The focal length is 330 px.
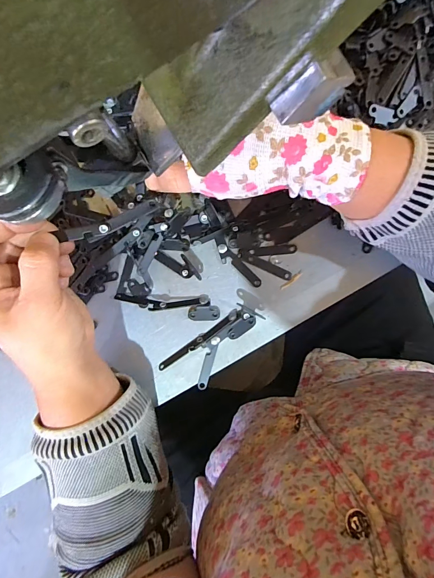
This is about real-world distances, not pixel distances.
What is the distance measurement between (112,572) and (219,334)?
21.0 centimetres

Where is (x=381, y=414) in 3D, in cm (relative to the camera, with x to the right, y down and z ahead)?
(13.1, 10.0, 26.4)

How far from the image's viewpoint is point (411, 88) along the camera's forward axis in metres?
0.290

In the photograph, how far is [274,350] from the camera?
0.611 metres

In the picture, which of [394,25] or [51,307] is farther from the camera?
[394,25]

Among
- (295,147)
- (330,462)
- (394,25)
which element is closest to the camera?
(295,147)

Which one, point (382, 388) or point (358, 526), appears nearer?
point (358, 526)

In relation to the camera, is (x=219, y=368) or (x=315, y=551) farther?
(x=219, y=368)

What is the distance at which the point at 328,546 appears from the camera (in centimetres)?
20.4

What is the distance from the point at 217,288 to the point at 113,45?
0.836 feet

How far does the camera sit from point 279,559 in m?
0.205

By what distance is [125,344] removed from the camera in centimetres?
32.0

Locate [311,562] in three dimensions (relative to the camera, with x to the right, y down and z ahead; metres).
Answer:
(0.057, 0.164, 0.199)

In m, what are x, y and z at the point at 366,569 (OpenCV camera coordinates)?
(0.085, 0.160, 0.189)

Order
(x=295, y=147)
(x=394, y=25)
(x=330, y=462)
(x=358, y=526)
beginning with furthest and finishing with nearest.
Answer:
(x=394, y=25) → (x=330, y=462) → (x=358, y=526) → (x=295, y=147)

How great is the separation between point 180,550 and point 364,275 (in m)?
0.299

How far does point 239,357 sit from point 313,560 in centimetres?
15.5

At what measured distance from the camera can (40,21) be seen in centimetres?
5.2

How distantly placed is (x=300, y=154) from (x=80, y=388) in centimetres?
21.5

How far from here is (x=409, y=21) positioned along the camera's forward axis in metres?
0.280

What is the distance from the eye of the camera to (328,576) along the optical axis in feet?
0.622

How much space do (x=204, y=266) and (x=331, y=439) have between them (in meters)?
0.184

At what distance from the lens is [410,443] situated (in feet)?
0.746
